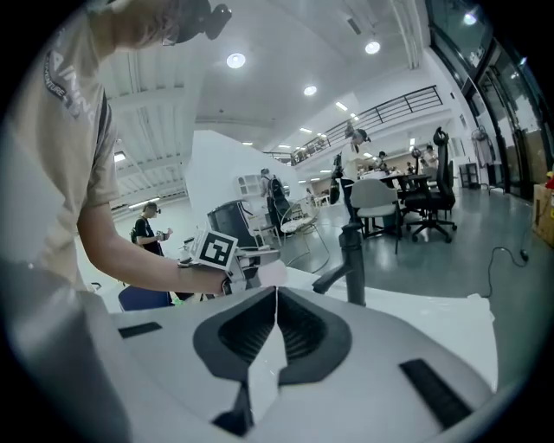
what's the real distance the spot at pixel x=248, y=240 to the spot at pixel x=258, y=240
0.21 m
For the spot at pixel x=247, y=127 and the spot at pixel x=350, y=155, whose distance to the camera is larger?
The spot at pixel x=247, y=127
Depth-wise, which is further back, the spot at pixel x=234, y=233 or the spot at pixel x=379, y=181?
The spot at pixel x=234, y=233
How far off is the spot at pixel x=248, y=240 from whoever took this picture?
2.49 m
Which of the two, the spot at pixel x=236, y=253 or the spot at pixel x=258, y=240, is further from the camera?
The spot at pixel x=258, y=240
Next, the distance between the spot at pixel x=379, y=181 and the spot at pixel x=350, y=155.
0.95 m
